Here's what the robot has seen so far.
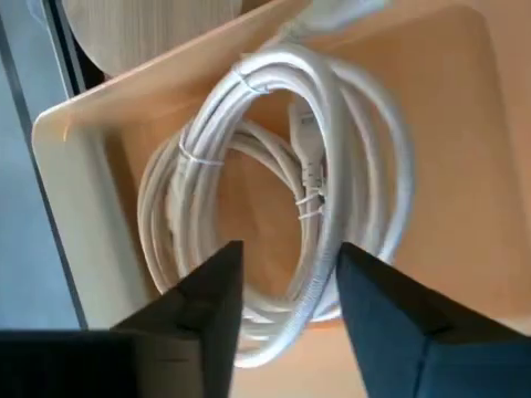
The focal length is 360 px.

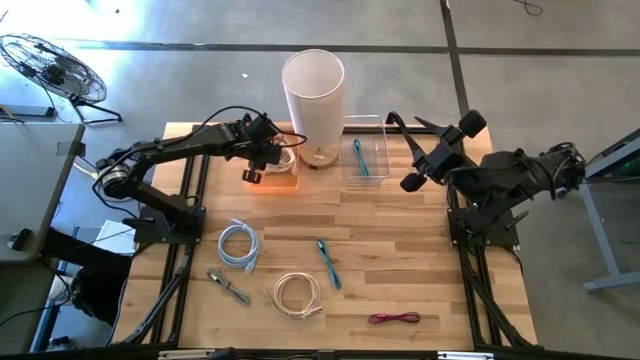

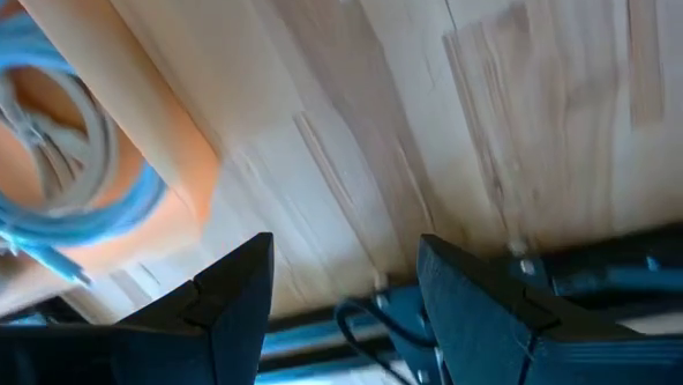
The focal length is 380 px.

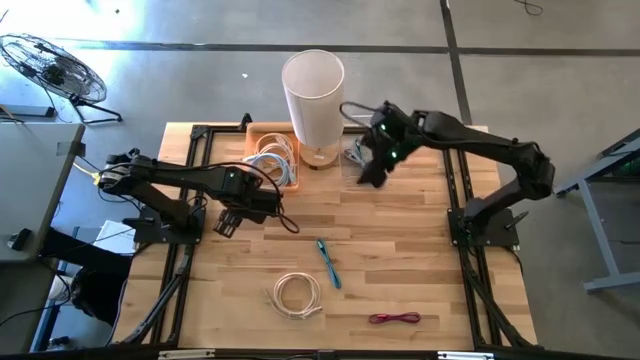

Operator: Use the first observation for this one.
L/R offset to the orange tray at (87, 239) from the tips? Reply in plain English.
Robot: Relative to the jaws, the side-to-side position of the orange tray at (87, 239) is 130 mm left.
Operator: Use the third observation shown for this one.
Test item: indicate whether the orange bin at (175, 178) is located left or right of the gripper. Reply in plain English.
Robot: The lateral correction needed for the orange bin at (175, 178) is to the left.
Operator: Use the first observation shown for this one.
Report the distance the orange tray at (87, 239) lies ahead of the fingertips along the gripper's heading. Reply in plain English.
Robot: Measured along the approach axis, the fingertips are short of the orange tray at (87, 239) by 123 mm.
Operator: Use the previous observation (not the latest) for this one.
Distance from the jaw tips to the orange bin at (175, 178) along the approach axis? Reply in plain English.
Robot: Moving straight along its axis, the tool tip reaches the level of the orange bin at (175, 178) after 102 mm.
